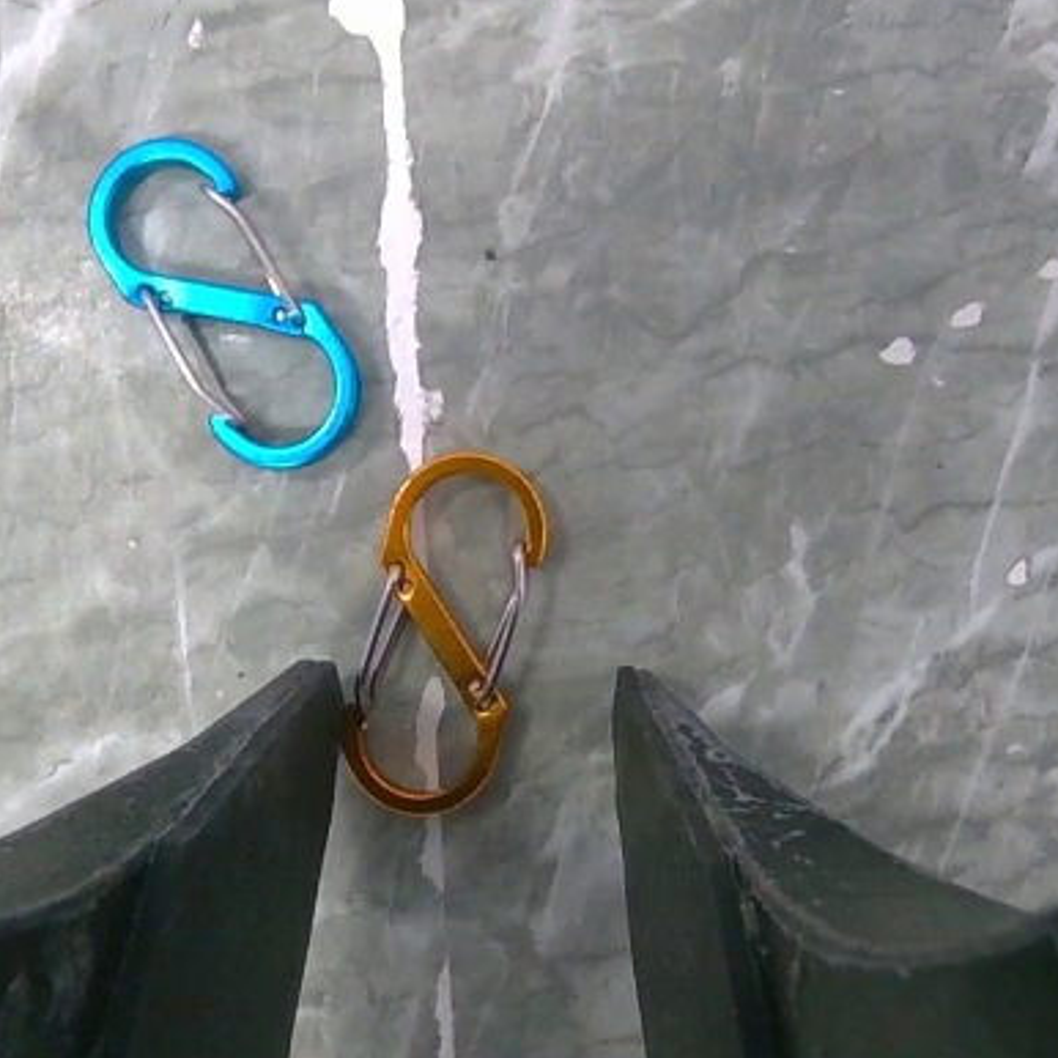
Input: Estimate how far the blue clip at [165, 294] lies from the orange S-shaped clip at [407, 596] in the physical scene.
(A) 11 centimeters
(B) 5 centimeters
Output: B
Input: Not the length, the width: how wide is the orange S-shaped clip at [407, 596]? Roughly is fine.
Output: 2 centimeters
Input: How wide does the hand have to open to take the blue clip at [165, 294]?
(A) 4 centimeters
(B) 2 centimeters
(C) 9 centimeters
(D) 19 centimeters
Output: B
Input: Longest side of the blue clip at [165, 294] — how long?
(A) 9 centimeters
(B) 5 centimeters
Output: B
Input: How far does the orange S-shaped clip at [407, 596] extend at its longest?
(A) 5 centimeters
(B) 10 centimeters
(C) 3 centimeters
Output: A
